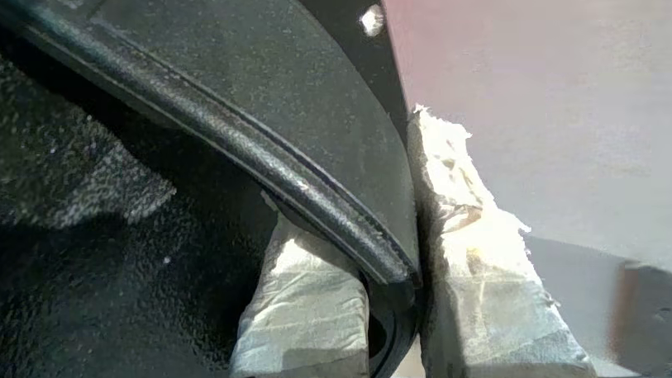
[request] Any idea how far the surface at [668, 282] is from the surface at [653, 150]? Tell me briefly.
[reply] About 13.1 centimeters apart.
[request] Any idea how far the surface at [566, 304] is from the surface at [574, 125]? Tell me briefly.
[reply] About 22.0 centimeters apart.
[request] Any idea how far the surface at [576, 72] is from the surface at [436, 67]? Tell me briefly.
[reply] About 8.2 centimeters apart.
